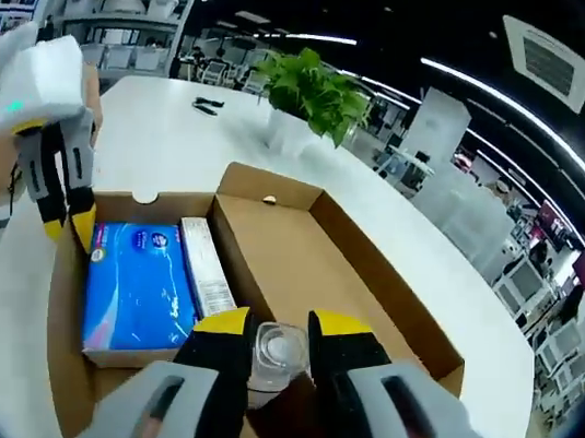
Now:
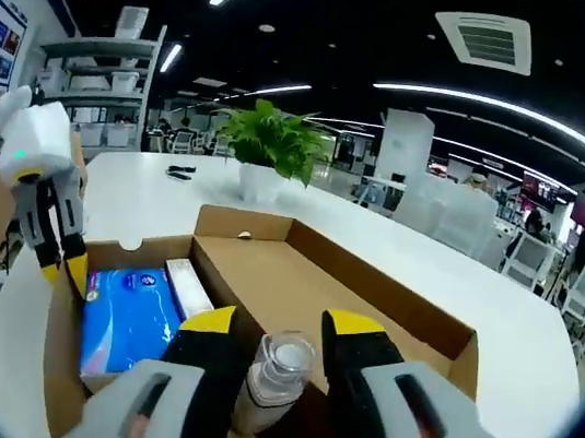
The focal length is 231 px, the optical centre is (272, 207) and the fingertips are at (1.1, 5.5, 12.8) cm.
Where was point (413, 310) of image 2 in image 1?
[409, 310]
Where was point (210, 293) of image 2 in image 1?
[224, 262]
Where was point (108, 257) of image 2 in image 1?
[119, 209]
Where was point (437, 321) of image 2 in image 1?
[428, 327]
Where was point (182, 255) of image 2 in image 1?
[199, 213]
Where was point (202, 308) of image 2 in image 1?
[215, 282]
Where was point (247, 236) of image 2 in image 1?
[272, 201]
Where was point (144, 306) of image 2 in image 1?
[153, 272]
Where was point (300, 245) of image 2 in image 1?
[322, 218]
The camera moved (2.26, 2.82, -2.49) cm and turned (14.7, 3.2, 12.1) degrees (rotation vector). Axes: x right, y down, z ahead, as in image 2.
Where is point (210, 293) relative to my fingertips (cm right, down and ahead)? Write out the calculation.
In image 1: (224, 262)
Lens distortion: small
With the camera's turn undone = (224, 262) rotated by (-14.7, -3.2, -12.1) degrees = (225, 343)
Parallax in y = 343 - 293 = 50 px
Pixels from centre = 343 - 207 = 136 px
Depth = (focal length · move down - pixels from centre · move ahead) / parallax = (231 · 2.82 - 136 · (-2.49)) / 50 = (651.42 - (-338.64)) / 50 = 990.06 / 50 = 19.8 cm
Right of the camera ≈ -5.7 cm
Down from the camera ≈ 8.0 cm
Offset = (right, down, depth) - fingertips = (-5.7, 8.0, 19.8) - (1.1, 5.5, 12.8) = (-6.8, 2.5, 7.0) cm
Between the fingers? no
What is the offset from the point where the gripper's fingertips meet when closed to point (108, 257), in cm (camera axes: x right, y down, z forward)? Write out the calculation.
In image 1: (119, 209)
Lens distortion: too large to triangulate
Depth by eye ≈ 19.9 cm
Right of the camera ≈ -17.6 cm
Down from the camera ≈ 5.4 cm
Offset = (right, down, depth) - fingertips = (-17.6, 5.4, 19.9) - (1.1, 5.5, 12.8) = (-18.7, -0.1, 7.1) cm
Between the fingers? no
